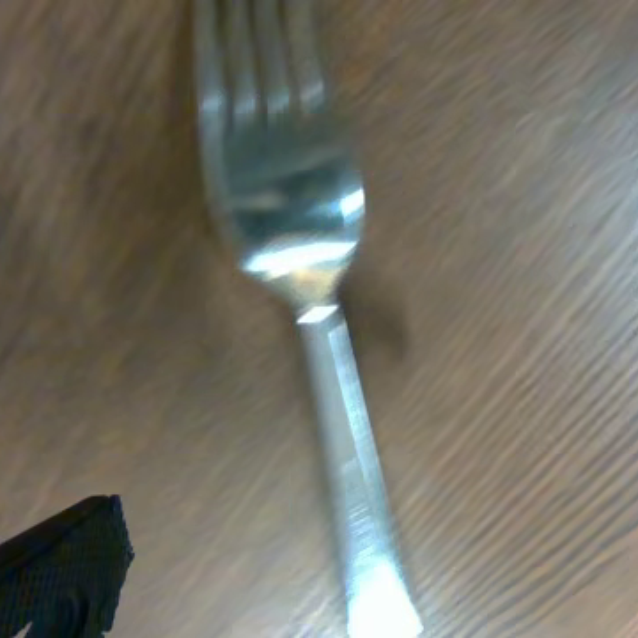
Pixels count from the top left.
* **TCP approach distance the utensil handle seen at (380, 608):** 0.049 metres
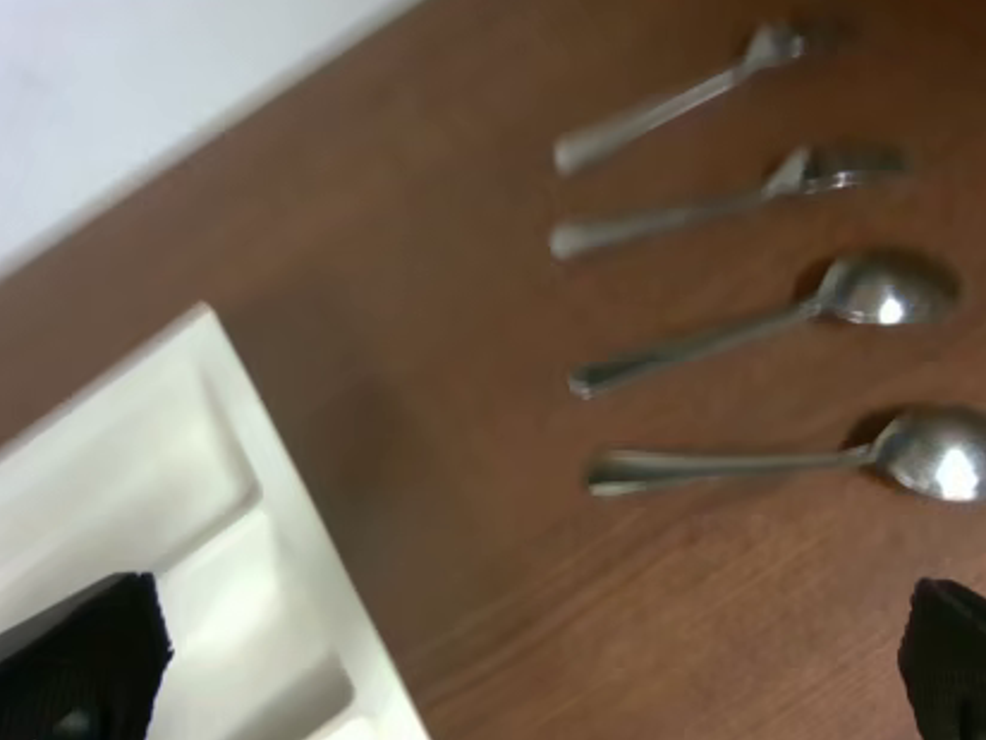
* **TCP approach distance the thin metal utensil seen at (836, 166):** 0.320 metres
